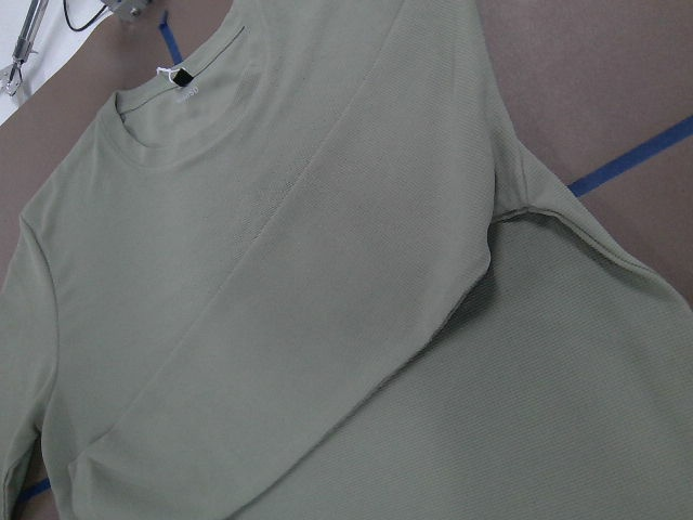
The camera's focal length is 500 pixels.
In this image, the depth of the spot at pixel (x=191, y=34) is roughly 47.7 centimeters.
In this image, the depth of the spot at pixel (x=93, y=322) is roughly 47.8 centimeters.
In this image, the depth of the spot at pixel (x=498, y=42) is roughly 35.0 centimeters.
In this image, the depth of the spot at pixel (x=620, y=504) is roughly 28.2 centimeters.
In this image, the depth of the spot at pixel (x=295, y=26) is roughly 42.7 centimeters.
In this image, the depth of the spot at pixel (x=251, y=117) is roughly 43.2 centimeters.
